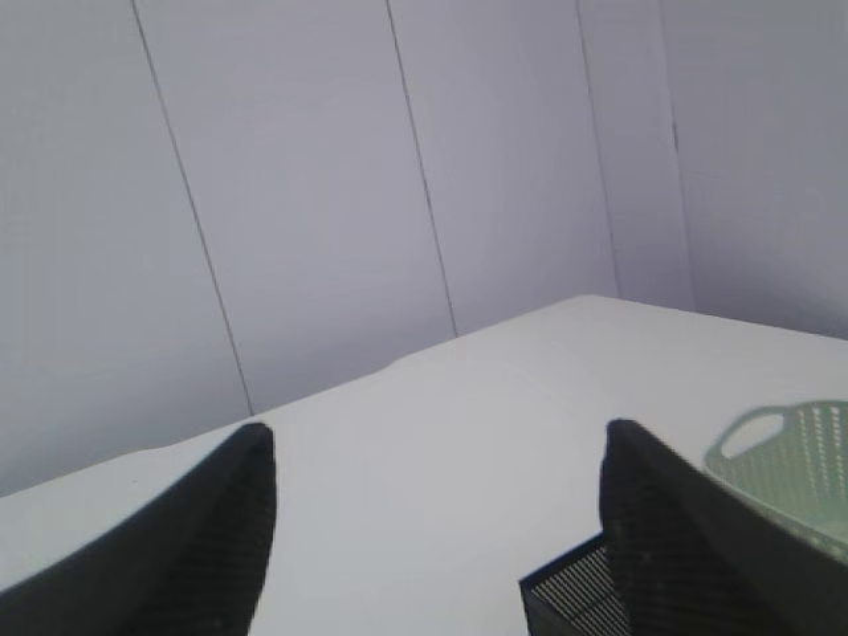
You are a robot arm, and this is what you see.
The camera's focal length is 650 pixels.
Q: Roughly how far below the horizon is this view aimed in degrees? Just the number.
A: 16
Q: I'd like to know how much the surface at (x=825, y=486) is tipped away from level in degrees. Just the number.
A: 77
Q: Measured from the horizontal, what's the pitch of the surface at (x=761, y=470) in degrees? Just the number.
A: 79
